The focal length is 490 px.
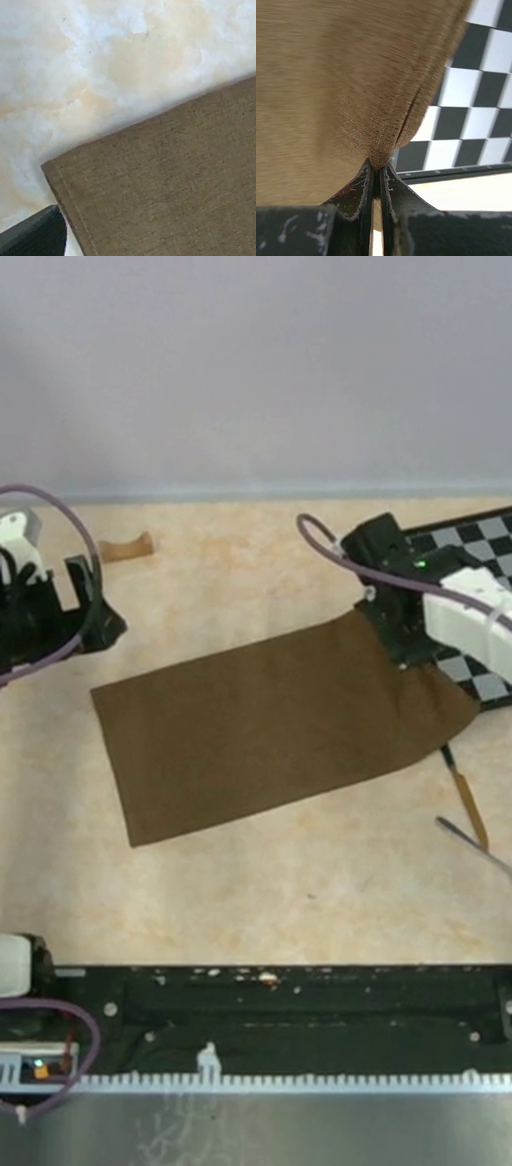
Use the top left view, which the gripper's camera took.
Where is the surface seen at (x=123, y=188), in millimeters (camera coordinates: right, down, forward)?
(-2, 38, 314)

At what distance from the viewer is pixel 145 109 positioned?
0.322 metres

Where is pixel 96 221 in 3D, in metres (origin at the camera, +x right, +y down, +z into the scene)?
(-0.019, 0.058, 0.308)

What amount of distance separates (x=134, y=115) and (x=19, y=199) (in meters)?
0.086

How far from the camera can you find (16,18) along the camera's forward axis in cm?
31.0

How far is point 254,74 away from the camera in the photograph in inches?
13.35

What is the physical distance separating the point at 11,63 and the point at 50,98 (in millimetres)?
30

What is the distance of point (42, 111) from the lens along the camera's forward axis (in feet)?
1.014

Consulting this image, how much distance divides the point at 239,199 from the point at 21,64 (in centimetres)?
16.4

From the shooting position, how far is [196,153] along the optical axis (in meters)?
0.325

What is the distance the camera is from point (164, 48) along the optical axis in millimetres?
327

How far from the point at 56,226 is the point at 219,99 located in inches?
8.29

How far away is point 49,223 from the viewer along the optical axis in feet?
0.452

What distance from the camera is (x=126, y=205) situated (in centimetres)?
31.3

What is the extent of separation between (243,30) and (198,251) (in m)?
0.156

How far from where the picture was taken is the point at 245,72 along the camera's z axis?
1.109 feet

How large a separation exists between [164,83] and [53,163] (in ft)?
0.285

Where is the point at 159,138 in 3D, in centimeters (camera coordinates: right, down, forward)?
(2.2, 0.7, 32.0)
